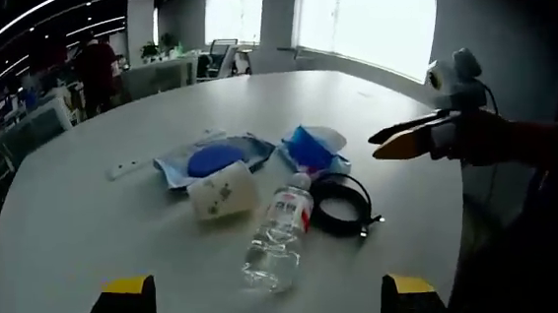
Considering only width, is the cup too wide to pass between fingers opened to 2.7 centimeters? Write 1 for yes and 0 for no. 1
The blue disc is fixed. To meet it, should the bottle go farther from the camera or closer to the camera? Reply with one of those two words. Farther.
The location of the cup at pixel (228,191): how do I move the bottle at pixel (272,259) there, using the camera's left/right, up/down and forward/back? (Unit: cm) Round it. 6 centimeters left, 7 centimeters up, 7 centimeters forward.
On screen, must the bottle move down or up to reach the blue disc? Up.
